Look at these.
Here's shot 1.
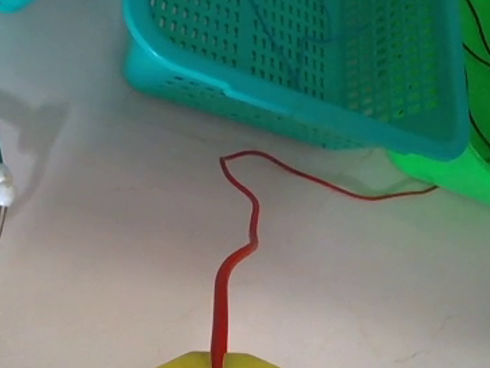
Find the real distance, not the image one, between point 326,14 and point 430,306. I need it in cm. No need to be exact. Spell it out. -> twenty-eight centimetres
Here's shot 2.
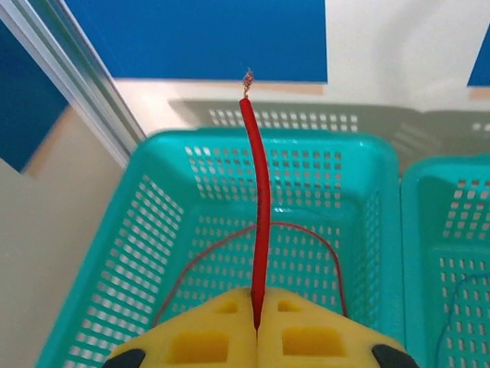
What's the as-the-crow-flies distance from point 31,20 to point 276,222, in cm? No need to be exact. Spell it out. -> thirty-one centimetres
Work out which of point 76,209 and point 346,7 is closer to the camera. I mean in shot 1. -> point 76,209
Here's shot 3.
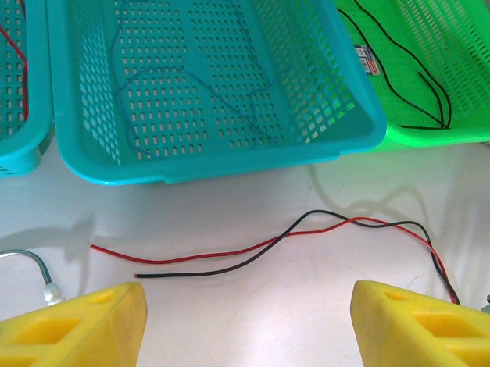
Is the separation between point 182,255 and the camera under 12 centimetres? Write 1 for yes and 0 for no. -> 0
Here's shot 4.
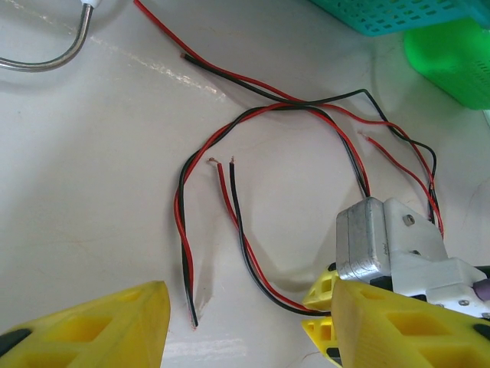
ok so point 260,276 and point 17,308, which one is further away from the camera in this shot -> point 260,276
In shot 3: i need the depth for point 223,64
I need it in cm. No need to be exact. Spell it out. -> thirty-eight centimetres
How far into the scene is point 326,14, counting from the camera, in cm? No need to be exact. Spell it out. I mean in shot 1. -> forty-nine centimetres
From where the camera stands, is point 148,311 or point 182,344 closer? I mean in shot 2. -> point 182,344
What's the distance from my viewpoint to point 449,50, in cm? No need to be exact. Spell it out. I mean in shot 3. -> forty-five centimetres
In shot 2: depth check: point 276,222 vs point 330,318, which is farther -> point 276,222
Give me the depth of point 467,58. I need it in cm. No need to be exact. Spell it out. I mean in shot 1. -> sixty-one centimetres
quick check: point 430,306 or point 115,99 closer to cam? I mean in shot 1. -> point 115,99
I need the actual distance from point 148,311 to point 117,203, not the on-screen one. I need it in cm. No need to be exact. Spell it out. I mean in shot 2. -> twelve centimetres
